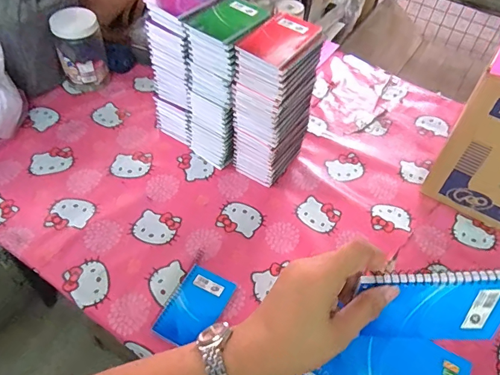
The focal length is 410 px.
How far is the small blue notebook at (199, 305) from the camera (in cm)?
66.4
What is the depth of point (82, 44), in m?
0.91
